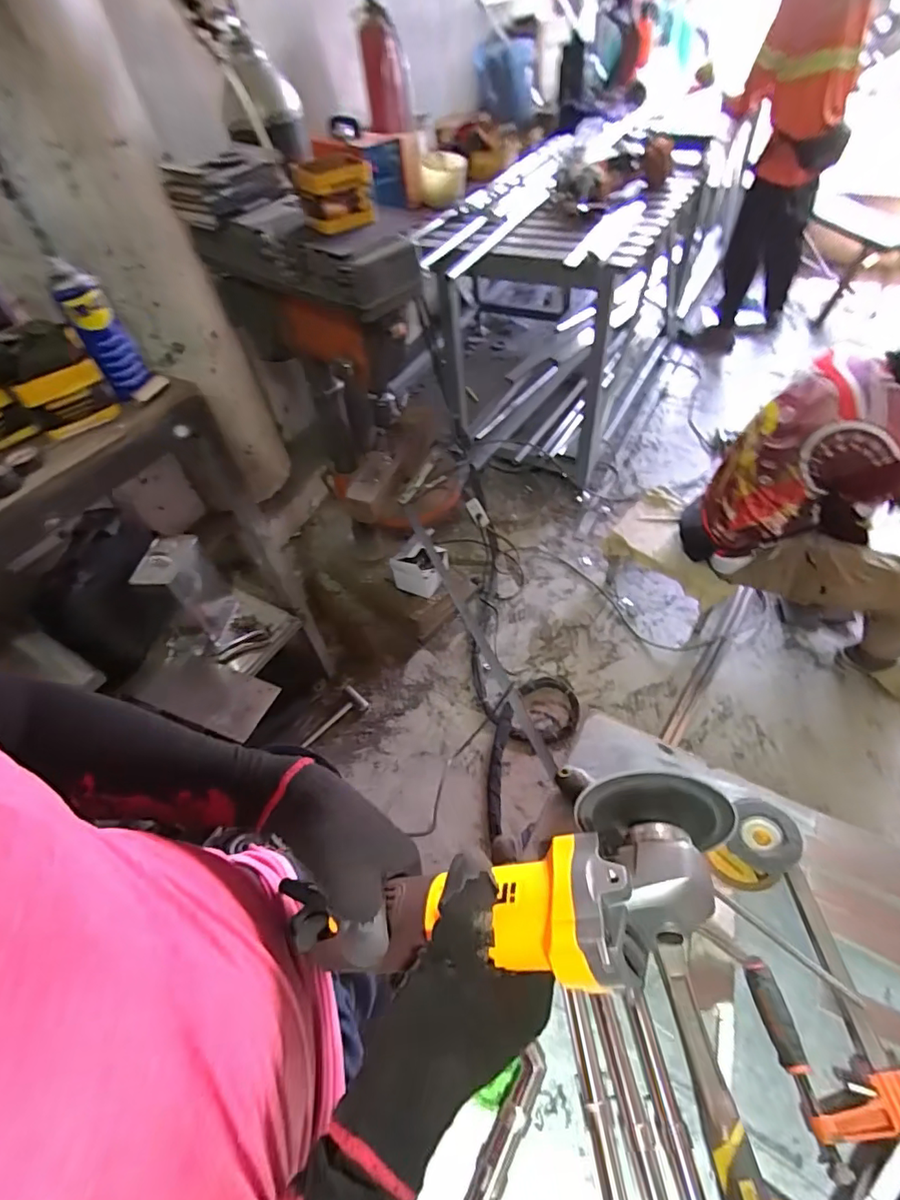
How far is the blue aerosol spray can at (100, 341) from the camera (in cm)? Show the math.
Edge pixels: (58, 266), (137, 392)
Actual size ≈ 23.1 cm
Size in the image = √((137 − 58)² + (392 − 266)²) = 149 px
Focal length ≈ 520 px
Depth = focal length × actual size ÷ size in the image = 520 × 23.1 ÷ 149 = 80.6 cm
